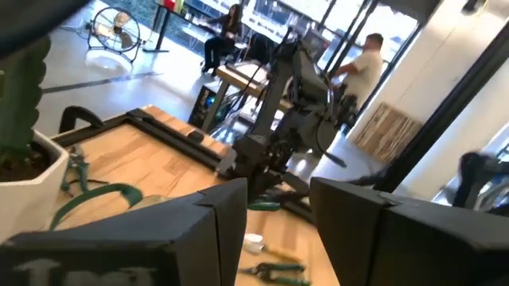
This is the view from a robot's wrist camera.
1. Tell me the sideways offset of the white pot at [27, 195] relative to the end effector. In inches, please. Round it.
12 inches left.
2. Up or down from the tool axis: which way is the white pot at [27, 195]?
Down.
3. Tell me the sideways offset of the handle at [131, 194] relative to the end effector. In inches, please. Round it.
7 inches left.
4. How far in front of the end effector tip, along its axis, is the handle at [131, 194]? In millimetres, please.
Approximately 210 millimetres.
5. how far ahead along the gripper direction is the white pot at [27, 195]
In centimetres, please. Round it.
Approximately 18 centimetres.
